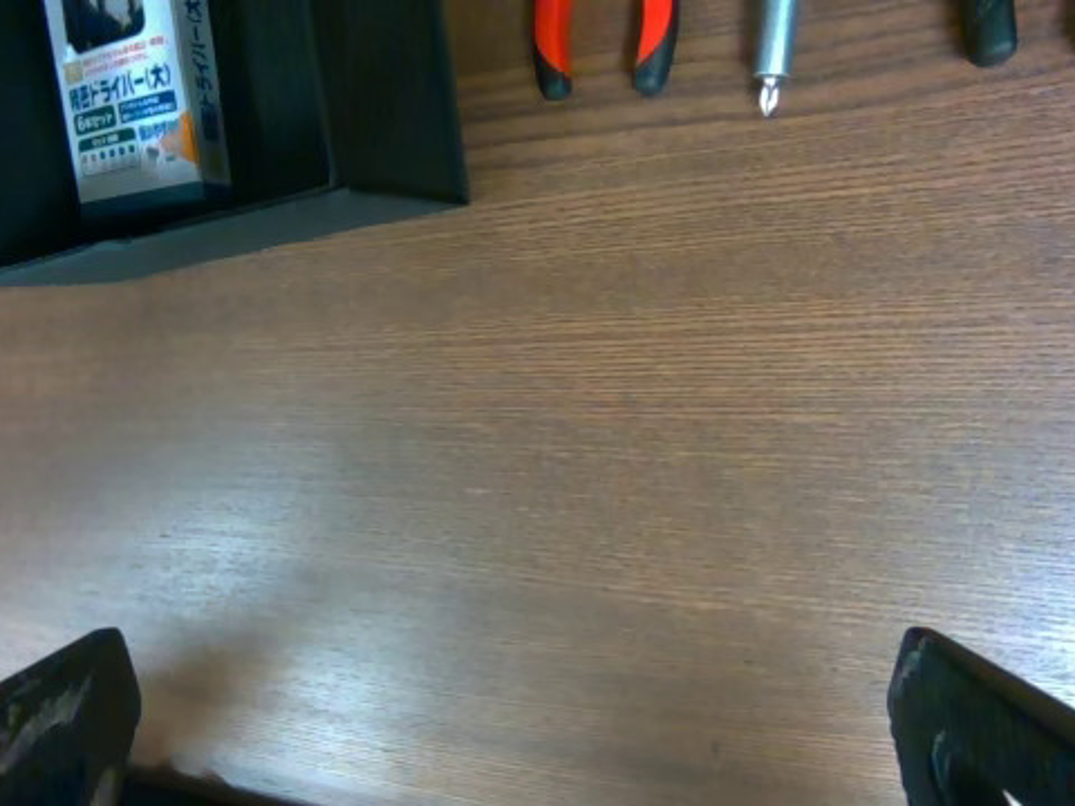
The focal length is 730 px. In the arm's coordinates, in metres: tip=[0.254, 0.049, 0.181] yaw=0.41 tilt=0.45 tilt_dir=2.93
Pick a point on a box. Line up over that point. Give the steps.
Box: at (133, 45)
Where the gripper would land: (714, 415)
Error right in the image ≈ -0.247 m
Error up in the image ≈ 0.149 m
Image right, in the arm's axes = (cos(yaw), sin(yaw)) = (cos(0.41), sin(0.41)) = (0.917, 0.399)
Image up, in the arm's axes = (-sin(yaw), cos(yaw)) = (-0.399, 0.917)
Move = error right · image right + error up · image up = -0.247 · (0.917, 0.399) + 0.149 · (-0.399, 0.917) = (-0.286, 0.038) m
Goal = tip + move = (0.254, 0.049) + (-0.286, 0.038) = (-0.032, 0.087) m
Distance to move = √((-0.286)² + 0.038²) = 0.289 m
Lined up before moving (within 0.02 m)? 0.289 ≥ 0.02, so no
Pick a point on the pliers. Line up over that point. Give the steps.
Pliers: at (552, 59)
Where the gripper would land: (714, 415)
Error right in the image ≈ -0.060 m
Error up in the image ≈ 0.128 m
Image right, in the arm's axes = (cos(yaw), sin(yaw)) = (cos(0.41), sin(0.41)) = (0.917, 0.399)
Image up, in the arm's axes = (-sin(yaw), cos(yaw)) = (-0.399, 0.917)
Move = error right · image right + error up · image up = -0.060 · (0.917, 0.399) + 0.128 · (-0.399, 0.917) = (-0.106, 0.093) m
Goal = tip + move = (0.254, 0.049) + (-0.106, 0.093) = (0.148, 0.142) m
Distance to move = √((-0.106)² + 0.093²) = 0.141 m
Lined up before moving (within 0.02 m)? 0.141 ≥ 0.02, so no
